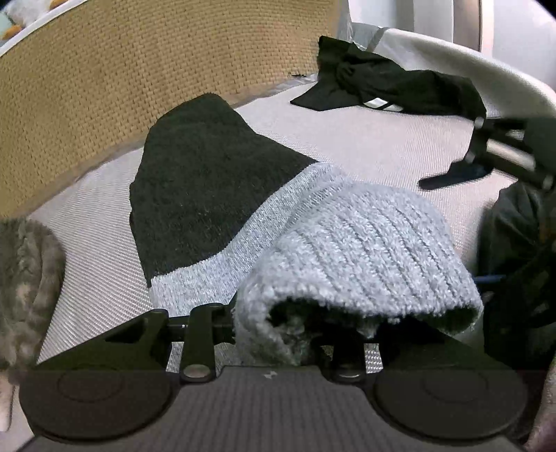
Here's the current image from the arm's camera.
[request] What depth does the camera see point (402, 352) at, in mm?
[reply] 68 millimeters.
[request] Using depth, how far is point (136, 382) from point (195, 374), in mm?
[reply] 18 millimeters.
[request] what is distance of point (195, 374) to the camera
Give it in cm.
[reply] 6.2 centimeters.
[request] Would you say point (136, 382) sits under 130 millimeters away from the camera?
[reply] Yes.
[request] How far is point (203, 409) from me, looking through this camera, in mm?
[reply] 48 millimeters.
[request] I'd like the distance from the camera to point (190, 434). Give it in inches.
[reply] 1.6 inches.
